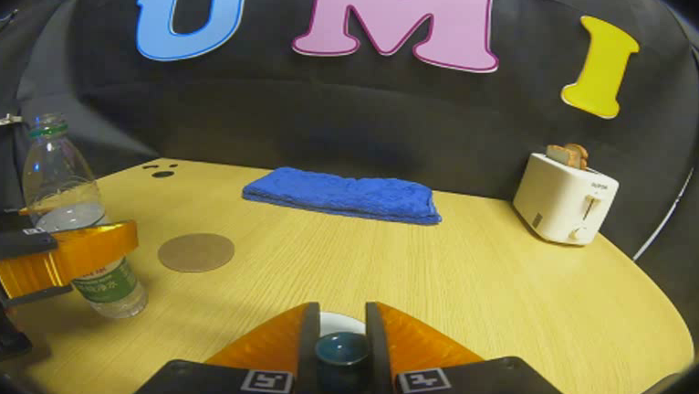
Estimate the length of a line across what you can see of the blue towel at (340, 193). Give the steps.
Physical span ≈ 35.8 cm
Edges: (250, 183), (433, 204)
Span in the image = √((433 − 250)² + (204 − 183)²) = 184 px
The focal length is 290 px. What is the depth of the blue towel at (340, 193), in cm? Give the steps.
Depth = focal length × physical span ÷ span in the image = 290 × 35.8 ÷ 184 = 56.4 cm
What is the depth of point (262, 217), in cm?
46.9
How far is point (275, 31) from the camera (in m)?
0.501
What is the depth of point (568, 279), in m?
0.330
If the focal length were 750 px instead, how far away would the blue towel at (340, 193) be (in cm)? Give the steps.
Depth = focal length × physical span ÷ span in the image = 750 × 35.8 ÷ 184 = 145.9 cm
